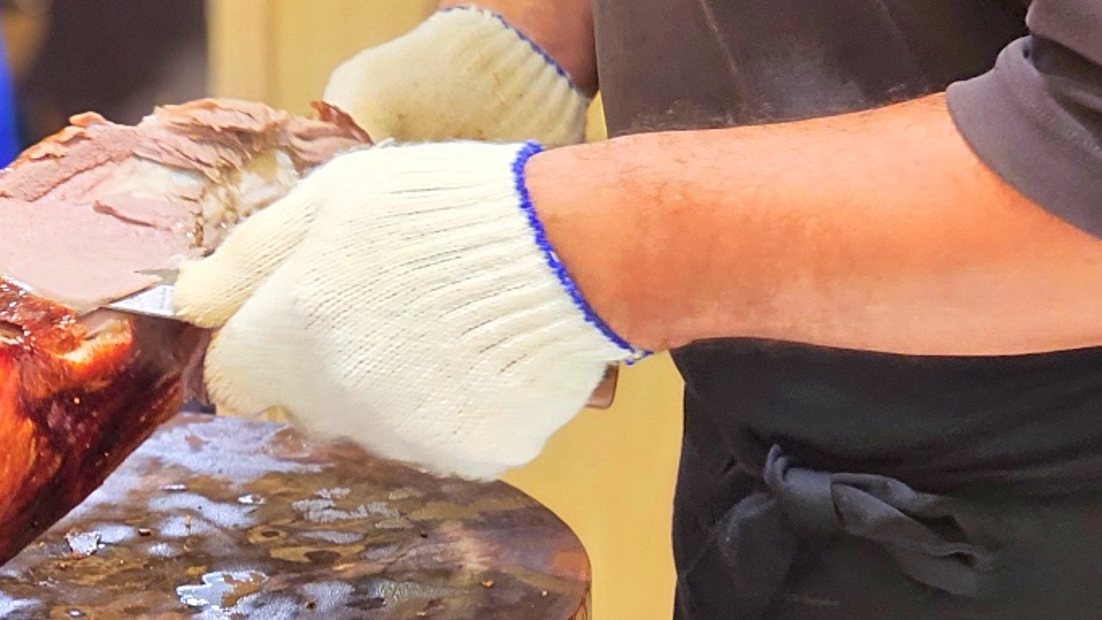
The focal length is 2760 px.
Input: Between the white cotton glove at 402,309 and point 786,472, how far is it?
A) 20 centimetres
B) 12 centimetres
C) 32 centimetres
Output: A
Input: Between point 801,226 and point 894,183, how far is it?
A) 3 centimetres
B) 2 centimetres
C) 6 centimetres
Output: A
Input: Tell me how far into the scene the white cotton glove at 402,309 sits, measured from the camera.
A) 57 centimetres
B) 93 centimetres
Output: B
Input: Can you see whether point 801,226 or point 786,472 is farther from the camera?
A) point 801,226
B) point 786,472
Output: B
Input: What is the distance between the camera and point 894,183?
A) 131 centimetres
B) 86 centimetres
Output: B
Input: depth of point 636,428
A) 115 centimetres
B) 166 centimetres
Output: A
